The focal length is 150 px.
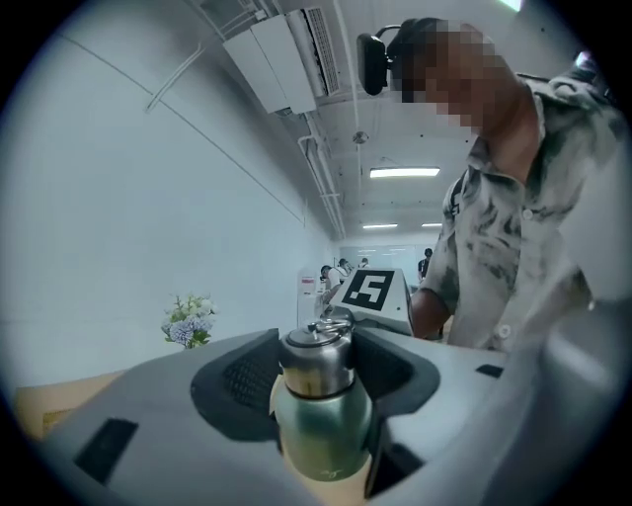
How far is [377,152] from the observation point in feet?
8.812

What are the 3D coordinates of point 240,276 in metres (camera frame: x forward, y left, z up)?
(1.217, 0.660, -0.182)

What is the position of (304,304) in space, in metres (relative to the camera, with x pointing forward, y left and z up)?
(2.406, 0.188, -0.823)

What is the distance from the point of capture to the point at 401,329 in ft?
0.395

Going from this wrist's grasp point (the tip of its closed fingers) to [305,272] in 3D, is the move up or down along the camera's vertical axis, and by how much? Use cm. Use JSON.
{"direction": "down", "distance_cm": 23.5}

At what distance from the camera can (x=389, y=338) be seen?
70mm

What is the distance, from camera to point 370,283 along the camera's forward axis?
17.1 cm

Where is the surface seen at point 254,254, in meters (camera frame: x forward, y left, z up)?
(1.422, 0.614, 0.010)

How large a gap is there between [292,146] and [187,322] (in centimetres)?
292.5

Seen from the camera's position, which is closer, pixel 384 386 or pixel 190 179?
pixel 384 386

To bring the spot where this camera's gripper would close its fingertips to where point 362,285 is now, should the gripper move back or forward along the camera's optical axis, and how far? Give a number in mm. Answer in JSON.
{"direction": "forward", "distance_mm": 67}

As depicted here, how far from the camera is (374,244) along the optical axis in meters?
5.728

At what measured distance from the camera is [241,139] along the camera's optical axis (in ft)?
3.766

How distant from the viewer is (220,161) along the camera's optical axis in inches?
37.82

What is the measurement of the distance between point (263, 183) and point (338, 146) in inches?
80.10

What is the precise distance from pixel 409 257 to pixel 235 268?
600.7 cm

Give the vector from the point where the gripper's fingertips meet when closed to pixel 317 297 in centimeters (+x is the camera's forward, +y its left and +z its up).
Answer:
(242.3, -1.9, -68.6)

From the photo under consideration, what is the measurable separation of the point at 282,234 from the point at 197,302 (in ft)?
5.539

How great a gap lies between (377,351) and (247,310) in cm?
144.9

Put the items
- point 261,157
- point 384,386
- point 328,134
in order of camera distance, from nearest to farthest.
point 384,386 → point 261,157 → point 328,134

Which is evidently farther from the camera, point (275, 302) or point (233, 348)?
point (275, 302)

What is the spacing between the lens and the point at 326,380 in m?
0.078

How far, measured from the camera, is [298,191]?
104.05 inches

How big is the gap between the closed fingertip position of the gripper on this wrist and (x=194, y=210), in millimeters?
1103

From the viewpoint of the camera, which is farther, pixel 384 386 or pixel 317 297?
pixel 317 297

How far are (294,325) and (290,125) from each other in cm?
317.3

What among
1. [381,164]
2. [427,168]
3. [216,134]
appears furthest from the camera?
[381,164]
